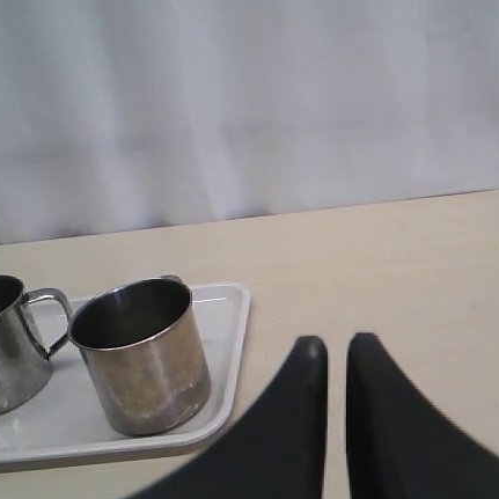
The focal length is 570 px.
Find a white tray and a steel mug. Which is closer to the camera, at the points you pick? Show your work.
White tray: pixel (61, 424), depth ≈ 43.4 cm
Steel mug: pixel (145, 344), depth ≈ 38.0 cm
Comparison: 38.0 < 43.4
Closer to the camera: steel mug
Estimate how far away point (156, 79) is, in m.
0.65
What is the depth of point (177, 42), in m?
0.63
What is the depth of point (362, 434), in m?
0.09
